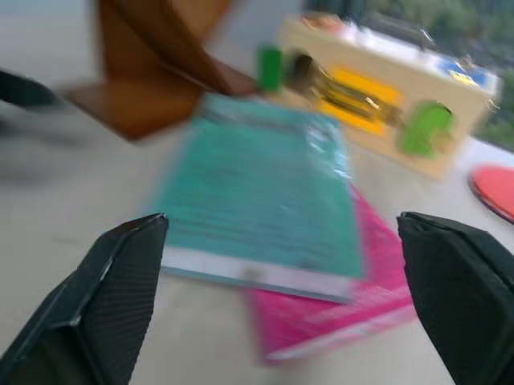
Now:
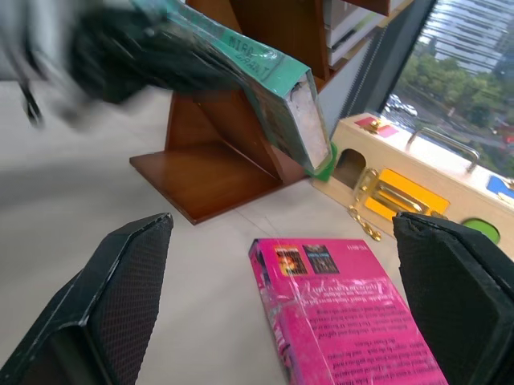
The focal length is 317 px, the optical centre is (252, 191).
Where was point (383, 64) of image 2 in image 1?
out of view
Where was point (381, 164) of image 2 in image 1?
[329, 63]
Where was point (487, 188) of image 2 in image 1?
[438, 69]
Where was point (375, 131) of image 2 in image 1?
[321, 29]
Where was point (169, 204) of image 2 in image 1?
[109, 130]
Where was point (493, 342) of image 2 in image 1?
on the gripper
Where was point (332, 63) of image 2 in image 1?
out of view
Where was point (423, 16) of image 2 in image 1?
out of view
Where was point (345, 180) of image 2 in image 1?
[298, 88]
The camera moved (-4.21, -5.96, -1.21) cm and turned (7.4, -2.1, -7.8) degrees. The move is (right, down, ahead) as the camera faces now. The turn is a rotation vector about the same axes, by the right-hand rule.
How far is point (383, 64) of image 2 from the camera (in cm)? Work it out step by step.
Match in image 1: out of view, so can't triangulate
Depth ≈ 76.0 cm
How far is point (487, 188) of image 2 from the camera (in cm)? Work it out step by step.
Match in image 1: (438, 69)
Lens distortion: small
Corrected for the turn = (438, 69) rotated by (-7.4, 2.1, 7.8) degrees = (459, 138)
Disparity in y = 138 − 188 = -50 px
Pixels from centre = 138 − 191 = -53 px
Depth = (focal length × move down − pixels from centre × move ahead) ÷ disparity = (317 × (-5.96) − (-53) × (-1.21)) ÷ (-50) = (-1889.32 − 64.13) ÷ (-50) = -1953.45 ÷ (-50) = 39.1 cm
